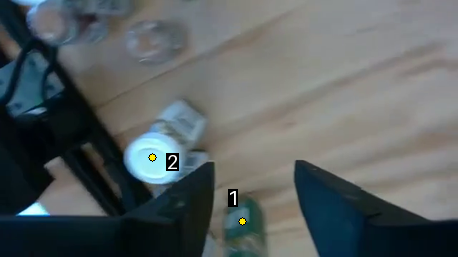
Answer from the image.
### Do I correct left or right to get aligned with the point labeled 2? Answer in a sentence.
To reach the point labeled 2, the hand has to go left.

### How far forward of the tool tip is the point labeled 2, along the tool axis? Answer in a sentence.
The along-axis distance from the fingertips to the point labeled 2 works out to 3.1in.

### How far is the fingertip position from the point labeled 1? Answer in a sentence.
The distance separating the point labeled 1 from the fingertips is 7.8in.

